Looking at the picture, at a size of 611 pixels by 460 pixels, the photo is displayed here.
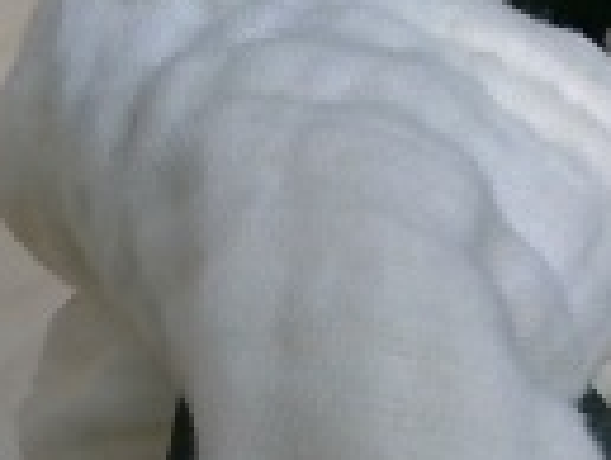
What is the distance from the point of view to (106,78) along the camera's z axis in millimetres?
101

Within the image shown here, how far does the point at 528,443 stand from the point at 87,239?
0.05 m

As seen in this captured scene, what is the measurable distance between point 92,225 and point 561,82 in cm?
4.6

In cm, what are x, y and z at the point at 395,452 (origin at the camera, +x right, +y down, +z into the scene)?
(0.6, 1.5, 6.8)

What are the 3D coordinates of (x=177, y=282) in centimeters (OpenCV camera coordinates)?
(-1.1, 0.5, 8.7)

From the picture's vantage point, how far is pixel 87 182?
3.91 inches

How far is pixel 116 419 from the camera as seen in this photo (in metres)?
0.12

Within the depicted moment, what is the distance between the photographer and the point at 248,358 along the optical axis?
0.08m

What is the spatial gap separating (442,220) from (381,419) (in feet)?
0.06

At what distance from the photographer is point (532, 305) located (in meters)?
0.08

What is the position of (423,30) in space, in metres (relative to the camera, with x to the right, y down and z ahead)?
(0.011, -0.018, 0.100)

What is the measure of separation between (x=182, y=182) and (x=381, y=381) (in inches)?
1.12

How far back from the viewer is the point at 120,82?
101 mm

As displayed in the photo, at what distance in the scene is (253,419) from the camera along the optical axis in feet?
0.24

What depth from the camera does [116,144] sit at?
0.10 meters

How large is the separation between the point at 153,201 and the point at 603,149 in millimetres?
41

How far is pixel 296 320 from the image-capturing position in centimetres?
7.6
